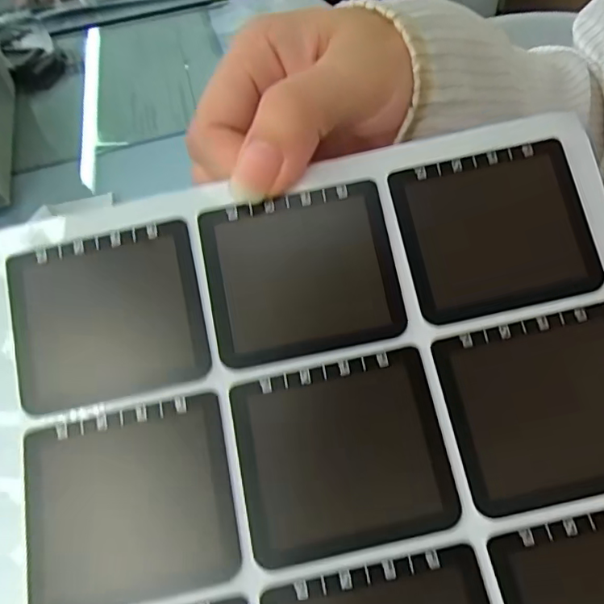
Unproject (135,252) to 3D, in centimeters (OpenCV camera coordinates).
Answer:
(-5.1, -1.5, 16.7)

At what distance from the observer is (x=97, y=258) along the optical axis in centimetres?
16.8

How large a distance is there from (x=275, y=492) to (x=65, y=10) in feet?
1.981

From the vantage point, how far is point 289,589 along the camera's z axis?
0.142 metres

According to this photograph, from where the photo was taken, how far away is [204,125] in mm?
170

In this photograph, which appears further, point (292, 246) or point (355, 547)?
point (292, 246)

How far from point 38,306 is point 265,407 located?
0.249ft

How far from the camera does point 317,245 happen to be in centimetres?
16.3

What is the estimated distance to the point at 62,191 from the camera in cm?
38.6

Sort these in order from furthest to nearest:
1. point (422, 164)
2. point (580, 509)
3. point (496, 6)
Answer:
point (496, 6) > point (422, 164) > point (580, 509)

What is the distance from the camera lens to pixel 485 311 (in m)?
0.155

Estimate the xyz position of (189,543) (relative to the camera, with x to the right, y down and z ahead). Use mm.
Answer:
(-30, 64, 149)

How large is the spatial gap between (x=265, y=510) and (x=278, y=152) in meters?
0.100

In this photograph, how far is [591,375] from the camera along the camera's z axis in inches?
5.86

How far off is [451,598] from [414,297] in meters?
0.079

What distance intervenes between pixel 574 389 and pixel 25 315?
0.162 meters

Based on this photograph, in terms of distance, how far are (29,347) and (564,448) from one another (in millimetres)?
156

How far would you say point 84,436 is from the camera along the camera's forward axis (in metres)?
0.159

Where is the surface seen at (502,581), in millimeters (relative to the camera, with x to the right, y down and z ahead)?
(51, 70, 136)

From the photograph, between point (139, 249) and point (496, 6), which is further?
point (496, 6)

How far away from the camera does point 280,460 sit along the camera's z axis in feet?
0.496

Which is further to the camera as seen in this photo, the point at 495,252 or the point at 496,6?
the point at 496,6

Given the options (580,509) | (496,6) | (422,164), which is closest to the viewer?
(580,509)
